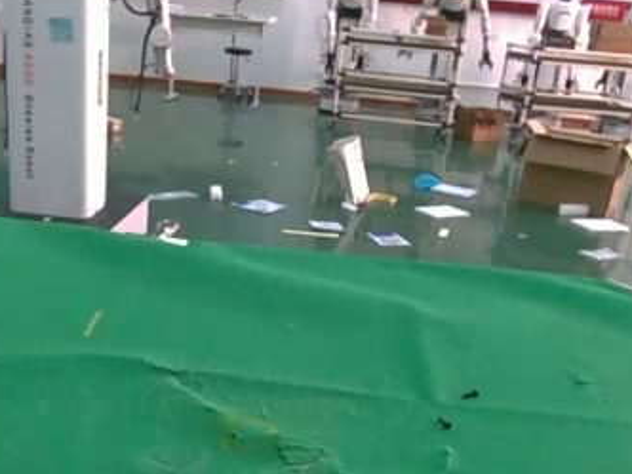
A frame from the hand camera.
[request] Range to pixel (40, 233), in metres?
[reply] 0.796 m.
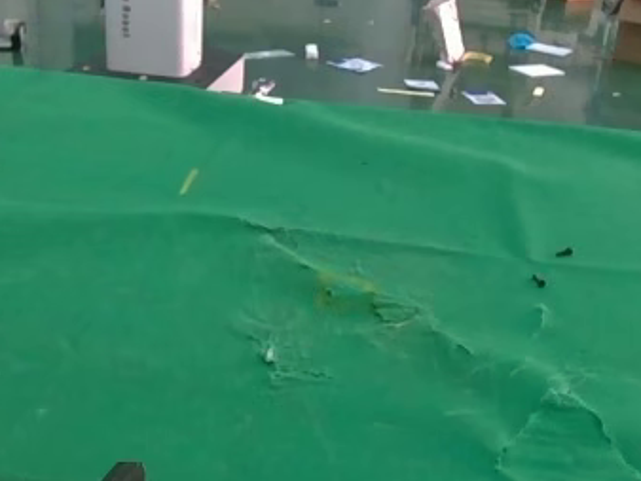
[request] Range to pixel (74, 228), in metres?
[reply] 0.538 m.
